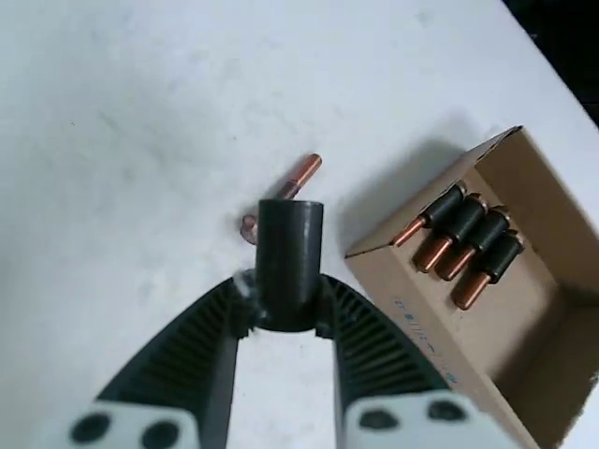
the black sleeve grasp width = 0.7 in
max dimension of the black sleeve = 1.5 in
camera proximity the copper bolt vs the box = The box
